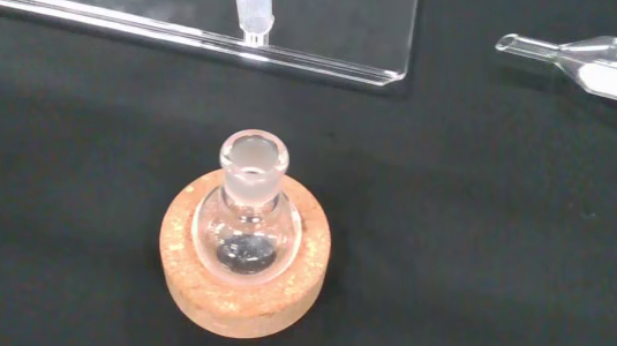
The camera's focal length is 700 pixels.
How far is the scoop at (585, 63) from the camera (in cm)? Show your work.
True size ≈ 2.9 cm
Opposite edges: (580, 86), (592, 38)
Size in the image = √((592 − 580)² + (86 − 38)²) = 49 px
Distance from the camera = focal length × true size ÷ size in the image = 700 × 2.9 ÷ 49 = 41.4 cm
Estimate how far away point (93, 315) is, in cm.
31.9
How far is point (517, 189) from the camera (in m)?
0.383
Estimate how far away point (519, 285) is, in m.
0.352
